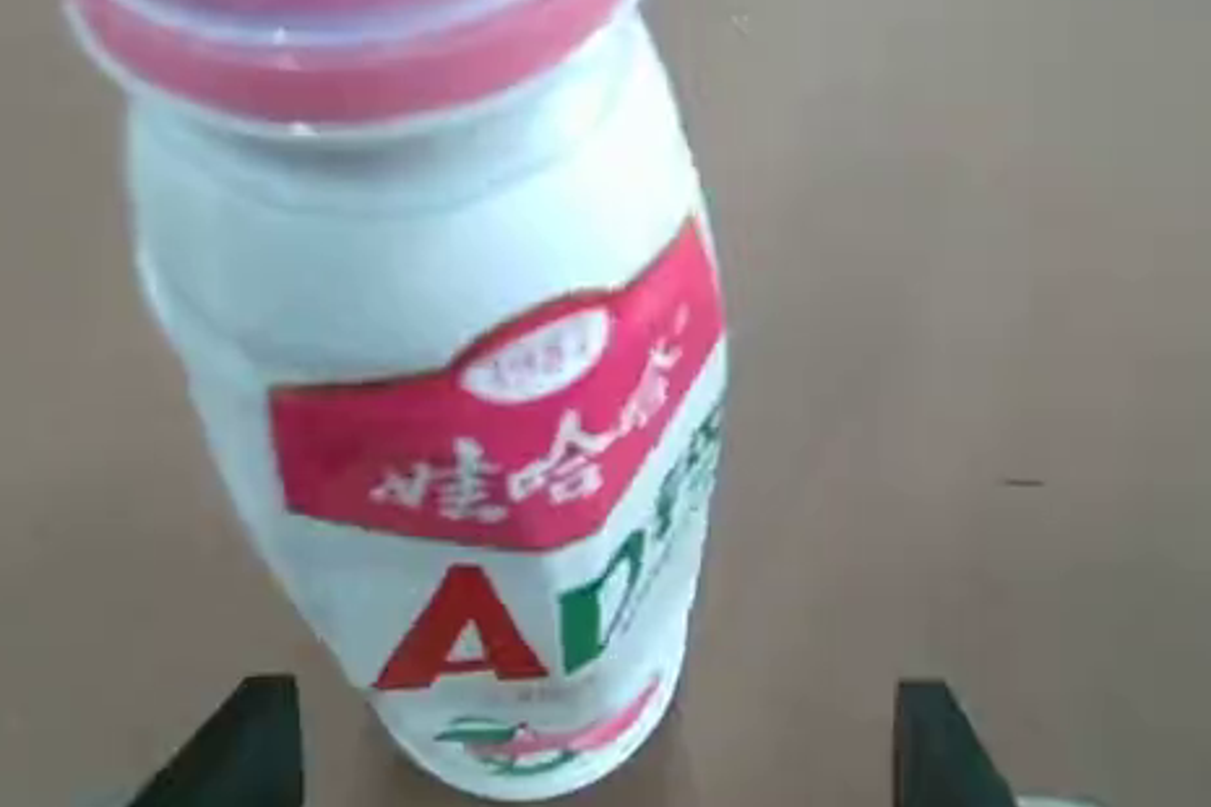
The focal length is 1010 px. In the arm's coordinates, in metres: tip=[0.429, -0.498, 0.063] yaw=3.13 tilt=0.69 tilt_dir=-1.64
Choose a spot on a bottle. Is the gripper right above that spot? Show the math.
Bottle: at (475, 407)
Spot straight below the gripper: (604, 695)
Offset right in the picture ~ -0.009 m
Offset up in the picture ~ 0.001 m
Picture right, in the arm's axes = (cos(yaw), sin(yaw)) = (cos(3.13), sin(3.13)) = (-1.000, 0.012)
Picture up, in the arm's axes = (-sin(yaw), cos(yaw)) = (-0.012, -1.000)
Move = offset right * picture right + offset up * picture up = -0.009 * (-1.000, 0.012) + 0.001 * (-0.012, -1.000) = (0.009, -0.001) m
New position = tip + move = (0.429, -0.498) + (0.009, -0.001) = (0.438, -0.499) m
Length of the move = sqrt(0.009**2 + (-0.001)**2) = 0.009 m
Lined up (within 0.02 m)? 0.009 < 0.02, so yes
